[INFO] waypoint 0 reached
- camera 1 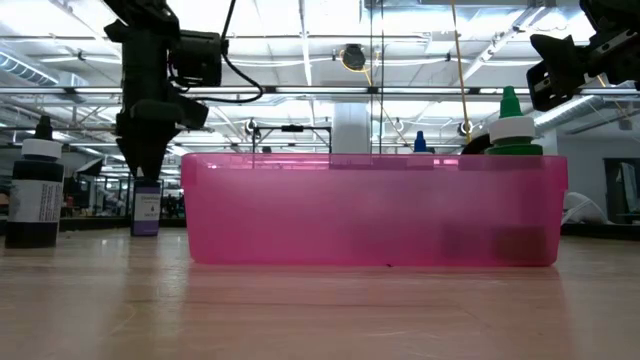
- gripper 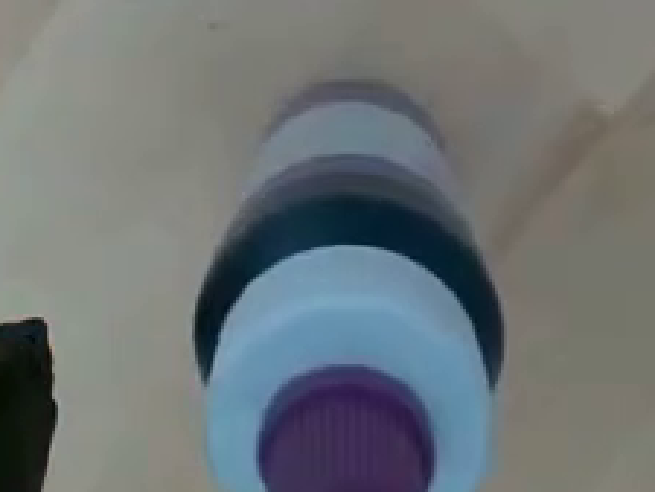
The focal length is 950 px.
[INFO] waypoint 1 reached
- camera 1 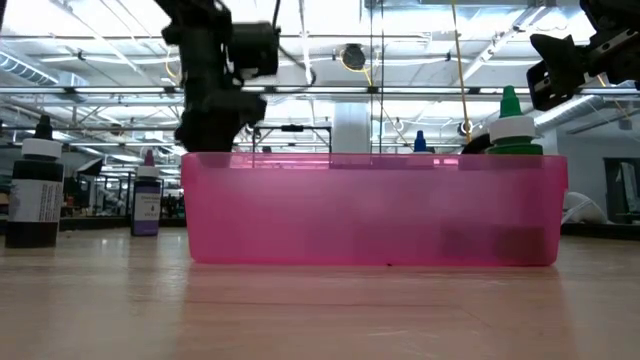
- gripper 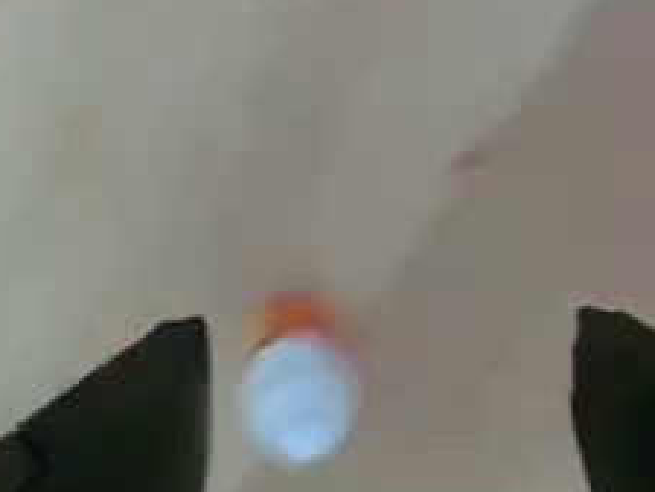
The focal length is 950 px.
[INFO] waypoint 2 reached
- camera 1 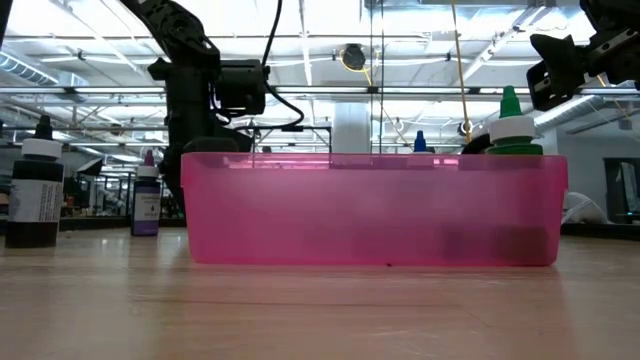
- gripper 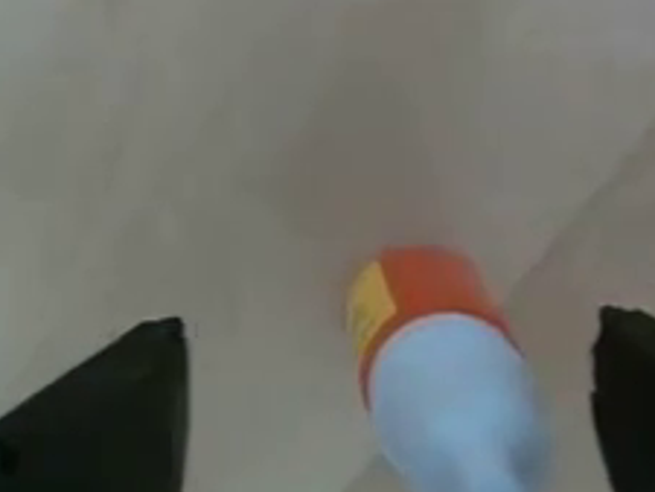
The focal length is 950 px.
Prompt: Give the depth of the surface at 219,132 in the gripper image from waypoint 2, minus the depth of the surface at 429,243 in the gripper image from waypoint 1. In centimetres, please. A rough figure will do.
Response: -6 cm

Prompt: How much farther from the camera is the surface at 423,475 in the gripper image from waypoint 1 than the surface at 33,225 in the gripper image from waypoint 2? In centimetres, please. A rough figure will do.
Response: 7 cm

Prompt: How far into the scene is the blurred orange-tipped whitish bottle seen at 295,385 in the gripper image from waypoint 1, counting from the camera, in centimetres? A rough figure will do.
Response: 15 cm

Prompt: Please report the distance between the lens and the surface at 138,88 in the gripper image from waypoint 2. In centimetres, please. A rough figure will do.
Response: 12 cm

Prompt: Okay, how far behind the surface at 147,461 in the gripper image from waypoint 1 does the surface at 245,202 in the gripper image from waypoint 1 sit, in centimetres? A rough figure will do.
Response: 10 cm

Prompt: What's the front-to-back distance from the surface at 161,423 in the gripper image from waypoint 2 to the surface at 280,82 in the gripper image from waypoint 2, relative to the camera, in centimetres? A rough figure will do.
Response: 3 cm

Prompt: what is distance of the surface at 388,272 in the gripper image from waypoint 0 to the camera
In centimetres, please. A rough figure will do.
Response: 9 cm

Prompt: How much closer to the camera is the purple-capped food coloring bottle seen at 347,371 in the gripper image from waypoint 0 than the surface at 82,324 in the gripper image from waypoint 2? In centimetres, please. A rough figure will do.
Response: 5 cm

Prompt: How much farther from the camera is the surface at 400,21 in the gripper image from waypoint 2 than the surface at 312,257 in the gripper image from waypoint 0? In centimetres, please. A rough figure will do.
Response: 3 cm

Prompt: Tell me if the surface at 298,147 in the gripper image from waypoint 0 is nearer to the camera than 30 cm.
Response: yes

